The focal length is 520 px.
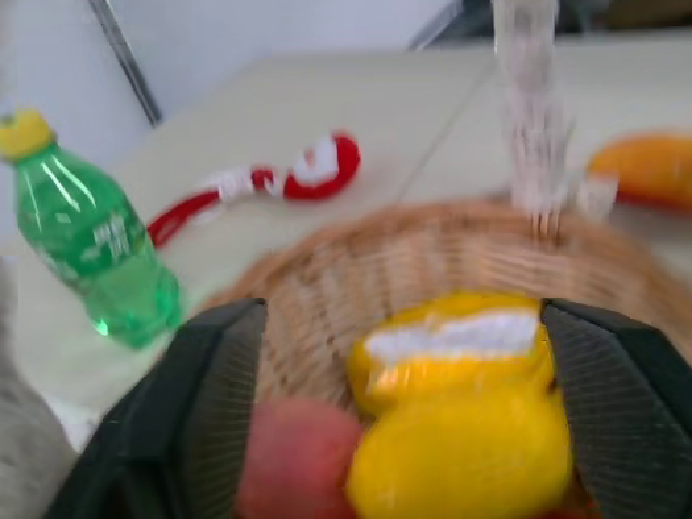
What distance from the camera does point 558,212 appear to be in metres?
0.197

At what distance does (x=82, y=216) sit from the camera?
0.295 meters

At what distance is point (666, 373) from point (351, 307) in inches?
7.64

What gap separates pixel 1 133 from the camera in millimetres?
277

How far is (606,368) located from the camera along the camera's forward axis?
7.7 cm

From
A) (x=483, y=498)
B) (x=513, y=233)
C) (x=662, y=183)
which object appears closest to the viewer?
(x=483, y=498)

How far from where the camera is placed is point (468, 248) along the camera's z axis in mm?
233

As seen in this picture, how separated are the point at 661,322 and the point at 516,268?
0.218 ft

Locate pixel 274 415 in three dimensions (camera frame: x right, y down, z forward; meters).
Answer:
(-0.029, 0.063, 0.210)

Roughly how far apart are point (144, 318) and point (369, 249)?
7.19 inches

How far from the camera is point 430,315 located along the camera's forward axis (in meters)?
0.238

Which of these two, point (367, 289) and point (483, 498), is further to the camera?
point (367, 289)

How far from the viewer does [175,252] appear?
0.437 metres

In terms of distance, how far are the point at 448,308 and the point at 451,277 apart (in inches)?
0.65

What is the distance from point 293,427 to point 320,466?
0.023m

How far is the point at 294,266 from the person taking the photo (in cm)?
23.7

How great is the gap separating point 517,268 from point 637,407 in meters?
0.159

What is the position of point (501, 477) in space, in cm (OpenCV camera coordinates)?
(4.8, 6.7, 15.6)

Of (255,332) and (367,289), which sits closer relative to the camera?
(255,332)

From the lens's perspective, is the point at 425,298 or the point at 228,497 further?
the point at 425,298

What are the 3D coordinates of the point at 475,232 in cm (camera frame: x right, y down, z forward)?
(5.6, -1.2, 22.5)

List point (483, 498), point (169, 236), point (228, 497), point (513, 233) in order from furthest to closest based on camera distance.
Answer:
1. point (169, 236)
2. point (513, 233)
3. point (483, 498)
4. point (228, 497)

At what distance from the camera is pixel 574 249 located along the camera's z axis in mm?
199
